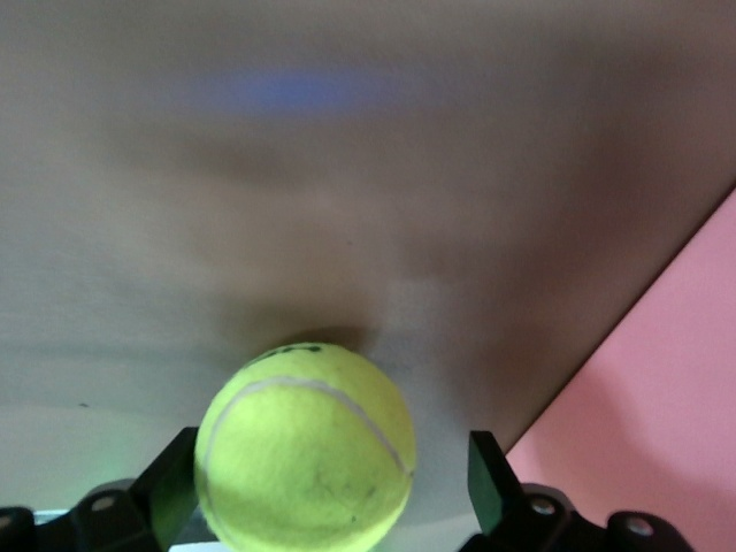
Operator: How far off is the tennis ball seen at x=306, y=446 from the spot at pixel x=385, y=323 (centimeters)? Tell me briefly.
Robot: approx 4.7 cm
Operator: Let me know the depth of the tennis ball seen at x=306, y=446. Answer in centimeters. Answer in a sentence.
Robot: I'd say 11.6 cm.
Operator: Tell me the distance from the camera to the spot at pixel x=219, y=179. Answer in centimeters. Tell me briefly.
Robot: Approximately 10.3 cm.
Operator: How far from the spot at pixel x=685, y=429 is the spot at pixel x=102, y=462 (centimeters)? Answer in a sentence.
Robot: They're about 21.2 cm apart.
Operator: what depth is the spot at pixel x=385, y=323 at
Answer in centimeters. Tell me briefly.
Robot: About 14.5 cm.
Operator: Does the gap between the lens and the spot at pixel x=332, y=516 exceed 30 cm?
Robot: no
